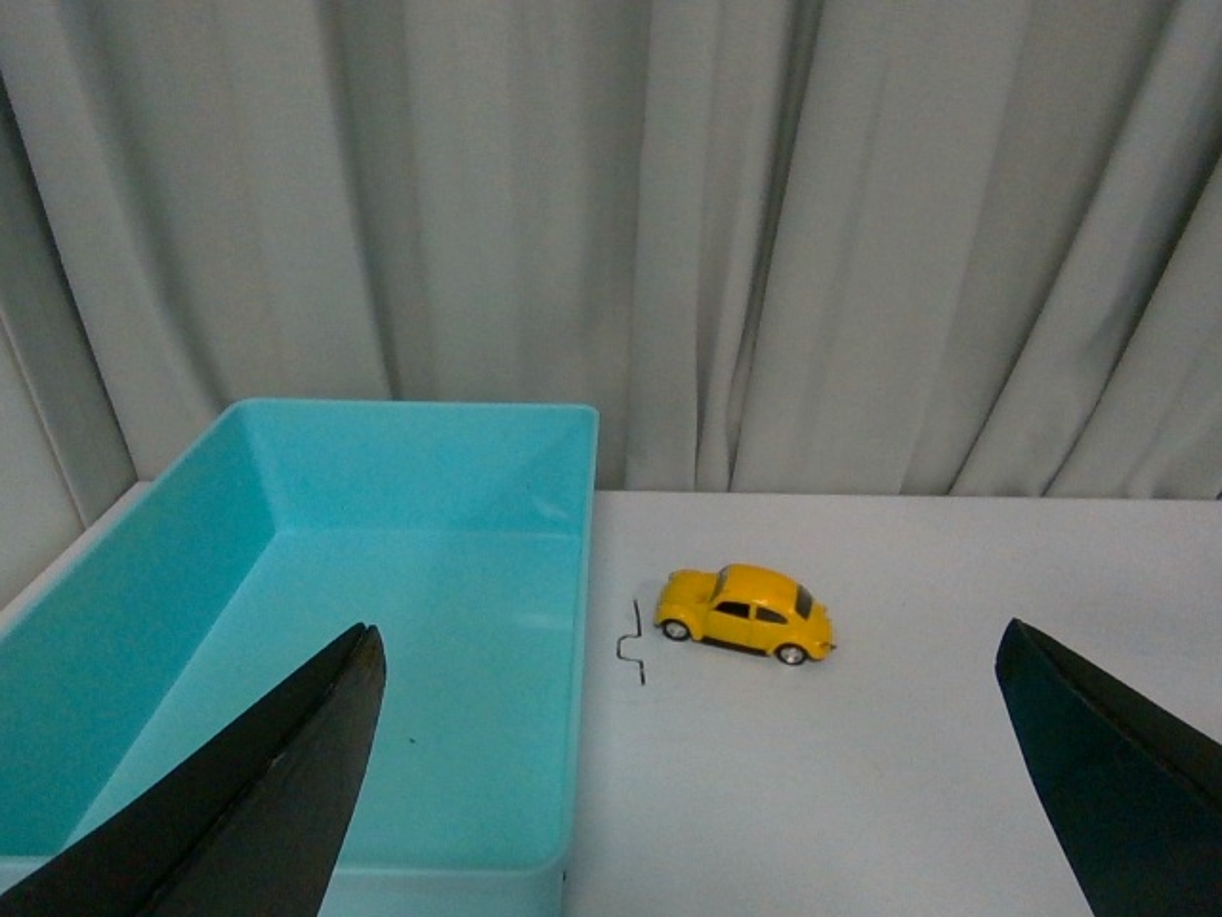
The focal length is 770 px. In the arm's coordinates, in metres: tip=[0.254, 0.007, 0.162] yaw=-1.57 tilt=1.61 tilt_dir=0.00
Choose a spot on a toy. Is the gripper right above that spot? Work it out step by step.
Toy: at (745, 612)
Going straight down, the gripper lands: below the picture
Error right in the picture ~ 0.077 m
Error up in the picture ~ 0.276 m
Picture right, in the arm's axes = (cos(yaw), sin(yaw)) = (cos(-1.57), sin(-1.57)) = (0.001, -1.000)
Picture up, in the arm's axes = (-sin(yaw), cos(yaw)) = (1.000, 0.001)
Move = error right * picture right + error up * picture up = 0.077 * (0.001, -1.000) + 0.276 * (1.000, 0.001) = (0.276, -0.077) m
Target = tip + move = (0.254, 0.007) + (0.276, -0.077) = (0.530, -0.070) m
Distance to move = sqrt(0.276**2 + (-0.077)**2) = 0.287 m
Lined up (within 0.02 m)? 0.287 >= 0.02, so no
